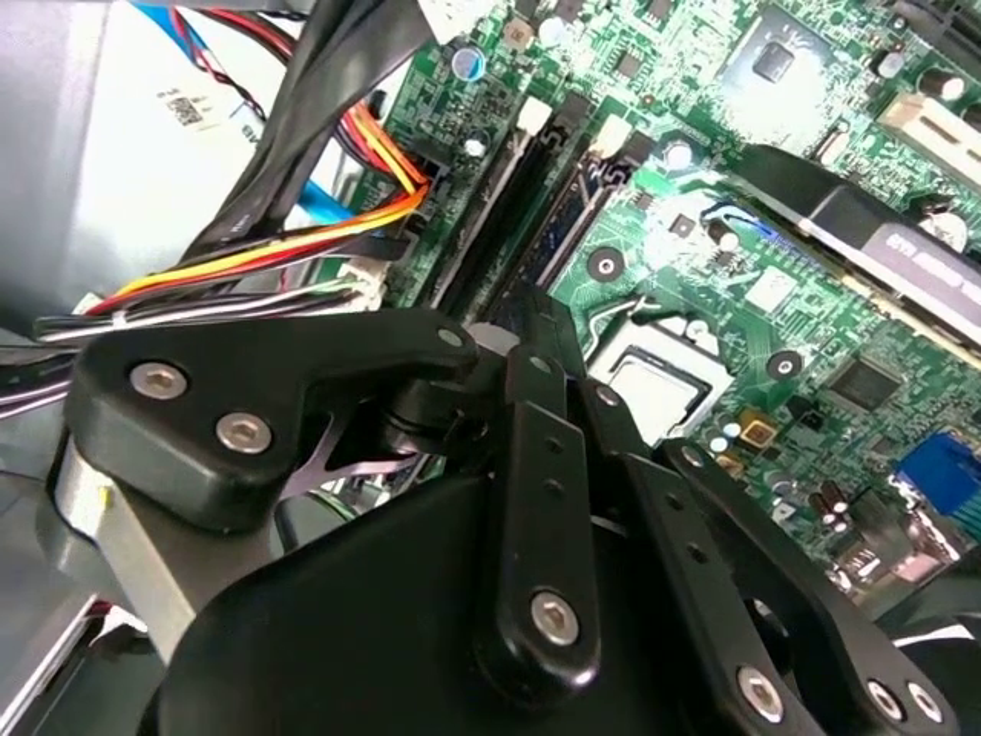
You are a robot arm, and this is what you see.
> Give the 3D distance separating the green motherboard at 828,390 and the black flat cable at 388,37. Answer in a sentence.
The distance is about 0.19 m.
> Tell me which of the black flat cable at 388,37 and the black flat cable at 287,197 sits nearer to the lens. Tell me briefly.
Going with the black flat cable at 388,37.
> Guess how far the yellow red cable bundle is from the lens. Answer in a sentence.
I'd estimate 0.14 m.
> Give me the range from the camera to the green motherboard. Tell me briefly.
Around 0.22 m.
